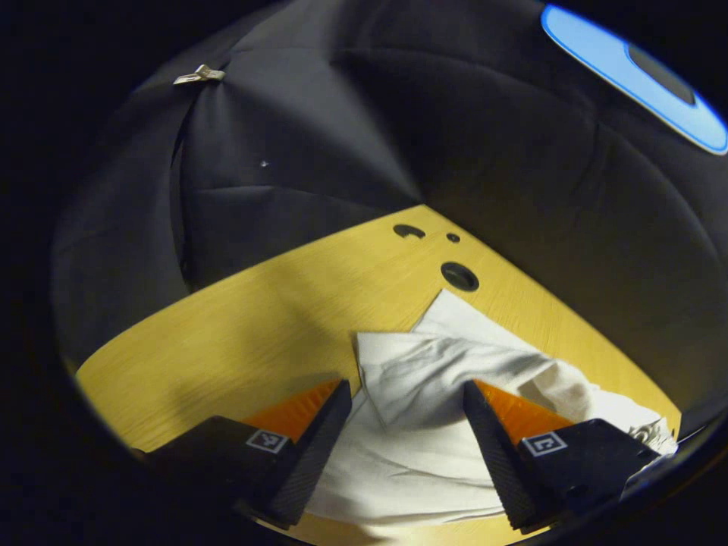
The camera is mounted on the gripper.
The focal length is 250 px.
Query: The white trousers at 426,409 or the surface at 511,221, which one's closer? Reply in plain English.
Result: That's the white trousers at 426,409.
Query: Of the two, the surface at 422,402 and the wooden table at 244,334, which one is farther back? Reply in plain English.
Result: The wooden table at 244,334 is farther.
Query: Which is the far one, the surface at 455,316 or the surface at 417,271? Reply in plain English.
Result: The more distant is the surface at 417,271.
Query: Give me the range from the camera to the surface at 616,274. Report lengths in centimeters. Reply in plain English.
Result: Maybe 18.3 centimetres.
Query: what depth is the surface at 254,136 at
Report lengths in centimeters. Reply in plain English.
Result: Looks like 32.4 centimetres.
